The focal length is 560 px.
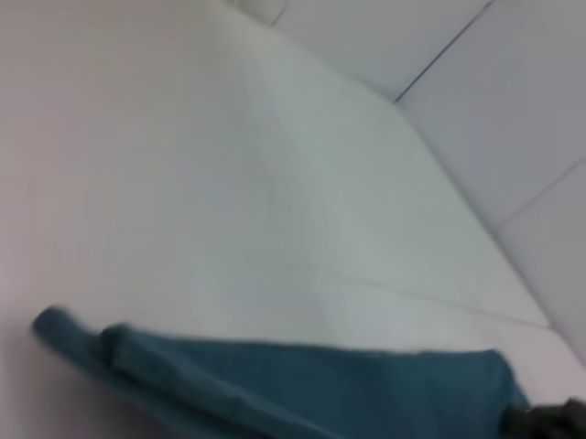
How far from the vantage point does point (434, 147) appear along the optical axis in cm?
117.6

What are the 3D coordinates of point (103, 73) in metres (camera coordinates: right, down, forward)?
(-0.171, -0.141, 0.528)

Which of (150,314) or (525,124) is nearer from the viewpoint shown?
(150,314)

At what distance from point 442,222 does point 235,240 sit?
512mm

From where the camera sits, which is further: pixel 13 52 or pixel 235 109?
pixel 235 109

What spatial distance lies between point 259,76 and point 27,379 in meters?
0.603

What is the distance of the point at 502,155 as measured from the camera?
3.503 feet

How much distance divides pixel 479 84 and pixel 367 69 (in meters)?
0.226

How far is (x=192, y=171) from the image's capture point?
0.512 meters

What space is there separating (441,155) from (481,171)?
9.7 cm

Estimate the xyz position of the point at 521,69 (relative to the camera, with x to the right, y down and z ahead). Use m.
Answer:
(0.446, -0.295, 1.072)

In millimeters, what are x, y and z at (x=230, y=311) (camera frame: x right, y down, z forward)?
(-42, 66, 415)

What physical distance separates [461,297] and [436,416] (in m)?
0.290

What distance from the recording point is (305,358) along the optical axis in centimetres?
42.0

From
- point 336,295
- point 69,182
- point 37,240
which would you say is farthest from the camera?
point 336,295

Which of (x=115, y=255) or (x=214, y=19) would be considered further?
(x=214, y=19)

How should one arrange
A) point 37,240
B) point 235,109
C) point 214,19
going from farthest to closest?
point 214,19 > point 235,109 > point 37,240

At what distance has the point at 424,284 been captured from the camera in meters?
0.685

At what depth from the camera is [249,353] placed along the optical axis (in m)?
0.387

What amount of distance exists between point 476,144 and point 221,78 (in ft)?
2.009

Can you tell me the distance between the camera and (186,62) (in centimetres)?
66.8

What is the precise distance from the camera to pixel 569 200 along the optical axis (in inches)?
37.86

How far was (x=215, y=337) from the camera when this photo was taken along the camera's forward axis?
385 mm
